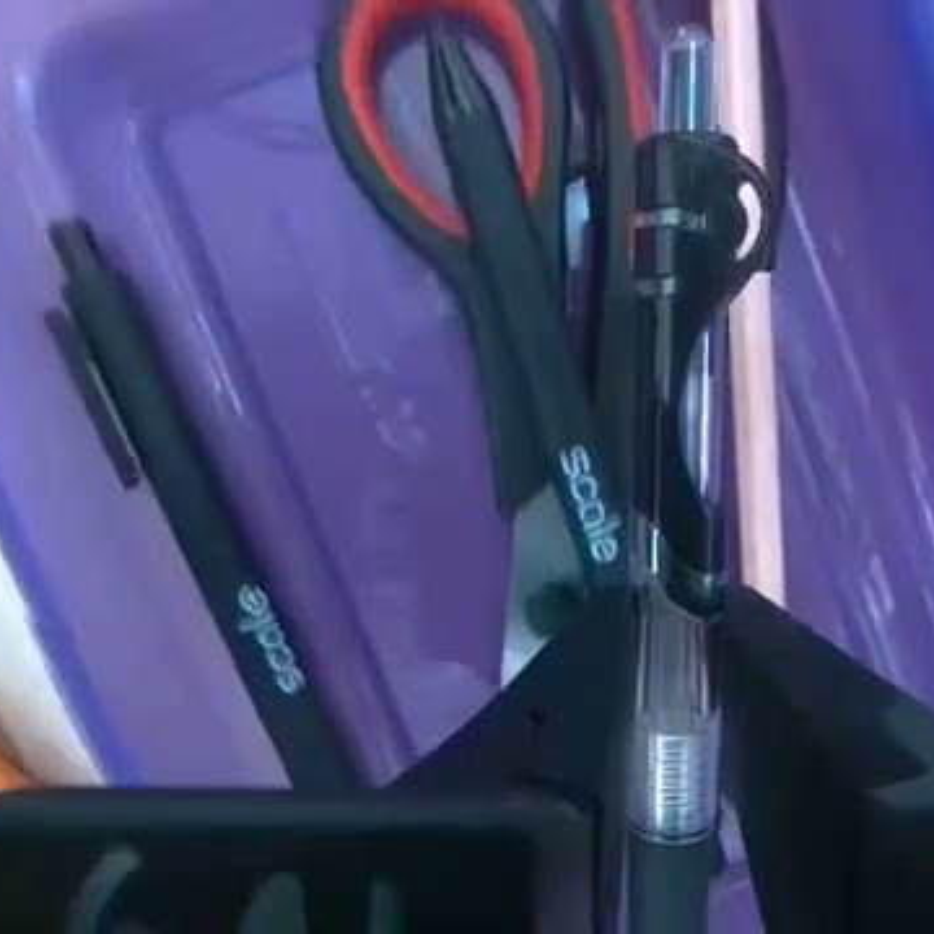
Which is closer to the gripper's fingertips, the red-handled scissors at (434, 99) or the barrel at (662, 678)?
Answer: The barrel is closer.
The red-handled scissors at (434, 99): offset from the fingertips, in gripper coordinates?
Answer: It's 1.4 in left, 2.5 in up and 1.9 in forward.
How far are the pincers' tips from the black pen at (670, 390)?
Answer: The black pen at (670, 390) is 1.2 in away.
